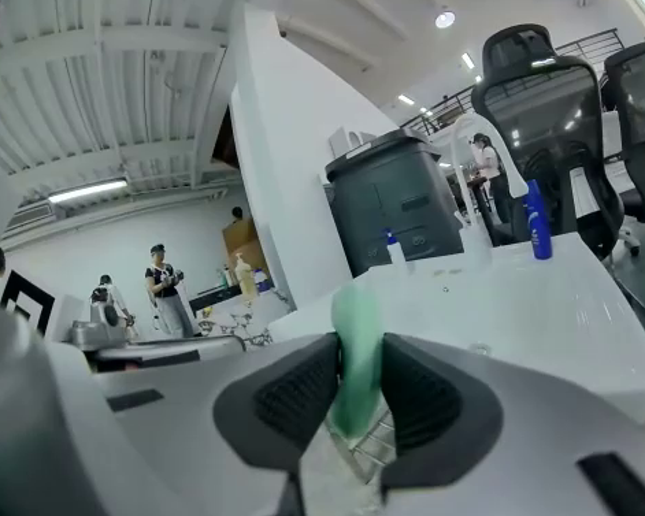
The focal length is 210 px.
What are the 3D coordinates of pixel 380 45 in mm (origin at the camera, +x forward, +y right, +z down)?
(3620, 1257, -5525)

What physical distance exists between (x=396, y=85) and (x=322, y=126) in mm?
4274

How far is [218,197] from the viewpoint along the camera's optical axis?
413.9 centimetres

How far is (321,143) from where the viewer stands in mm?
2164

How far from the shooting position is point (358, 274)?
1.070 meters

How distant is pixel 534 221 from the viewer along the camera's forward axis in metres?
0.302

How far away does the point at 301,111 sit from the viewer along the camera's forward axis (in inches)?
37.66

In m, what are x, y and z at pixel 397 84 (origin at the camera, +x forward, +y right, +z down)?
(4.255, 1.909, -4.788)

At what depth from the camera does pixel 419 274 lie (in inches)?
23.17

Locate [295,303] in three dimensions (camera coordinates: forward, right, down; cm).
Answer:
(118.2, -15.7, 25.5)

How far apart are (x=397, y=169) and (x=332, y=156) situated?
164.6cm

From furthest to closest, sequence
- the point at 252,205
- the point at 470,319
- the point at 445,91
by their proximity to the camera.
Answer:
1. the point at 445,91
2. the point at 252,205
3. the point at 470,319

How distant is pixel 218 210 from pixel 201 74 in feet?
9.391

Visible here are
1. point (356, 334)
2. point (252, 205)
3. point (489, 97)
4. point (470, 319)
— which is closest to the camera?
point (356, 334)

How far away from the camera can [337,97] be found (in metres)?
2.423

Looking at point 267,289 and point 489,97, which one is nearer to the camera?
point 489,97

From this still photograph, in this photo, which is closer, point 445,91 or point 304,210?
point 304,210

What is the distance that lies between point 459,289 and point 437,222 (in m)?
0.476

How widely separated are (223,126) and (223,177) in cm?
142.1

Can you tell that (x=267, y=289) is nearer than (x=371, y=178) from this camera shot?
No

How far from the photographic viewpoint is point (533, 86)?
0.293m

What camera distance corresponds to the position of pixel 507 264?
0.369 metres

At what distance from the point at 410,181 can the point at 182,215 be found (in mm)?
4389
